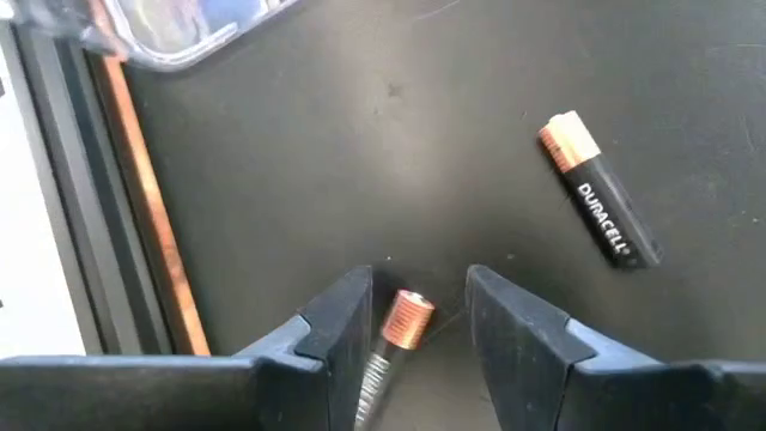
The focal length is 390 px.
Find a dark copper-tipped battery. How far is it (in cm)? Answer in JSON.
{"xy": [626, 241], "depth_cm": 9.6}
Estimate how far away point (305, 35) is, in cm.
11.5
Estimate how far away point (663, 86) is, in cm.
9.6
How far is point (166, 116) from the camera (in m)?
0.124
